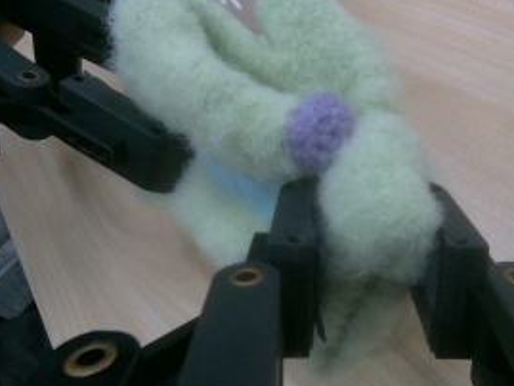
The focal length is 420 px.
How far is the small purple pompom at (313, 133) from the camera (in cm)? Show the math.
Real size ≈ 1.8 cm
Edges: (295, 162), (337, 98)
Apparent size = √((337 − 295)² + (162 − 98)²) = 77 px
Distance from the camera = focal length × real size ÷ apparent size = 420 × 1.8 ÷ 77 = 9.8 cm
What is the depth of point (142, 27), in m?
0.095
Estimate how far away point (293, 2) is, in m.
0.114
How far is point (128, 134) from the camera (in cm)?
9.4
